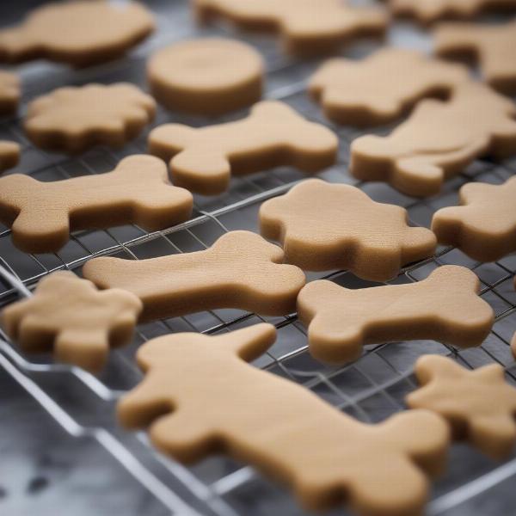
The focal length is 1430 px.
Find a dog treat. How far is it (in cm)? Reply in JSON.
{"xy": [280, 425], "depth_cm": 43.0}
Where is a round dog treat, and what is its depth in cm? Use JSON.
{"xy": [88, 117], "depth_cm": 57.1}
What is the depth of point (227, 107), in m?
0.603
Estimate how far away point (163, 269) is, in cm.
49.1
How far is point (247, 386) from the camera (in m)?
0.443
